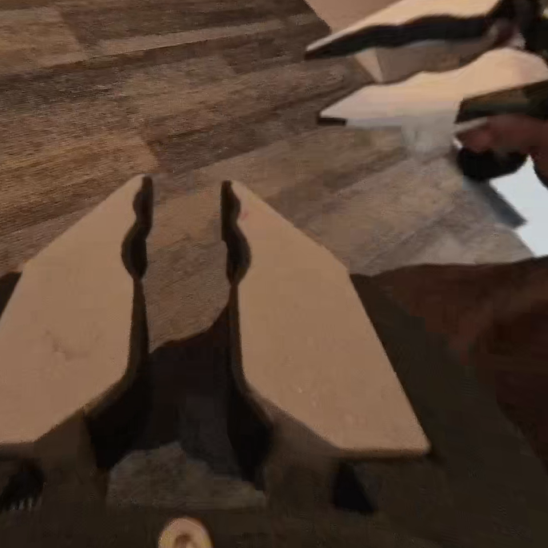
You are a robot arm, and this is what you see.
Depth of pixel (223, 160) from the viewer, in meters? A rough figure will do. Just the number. 1.44
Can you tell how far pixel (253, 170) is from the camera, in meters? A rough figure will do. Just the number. 1.48
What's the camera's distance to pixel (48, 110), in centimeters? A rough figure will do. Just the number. 120
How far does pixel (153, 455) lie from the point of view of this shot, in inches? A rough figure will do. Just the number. 39
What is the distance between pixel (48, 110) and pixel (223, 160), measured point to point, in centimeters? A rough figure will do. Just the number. 55
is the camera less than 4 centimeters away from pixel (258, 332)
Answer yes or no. No
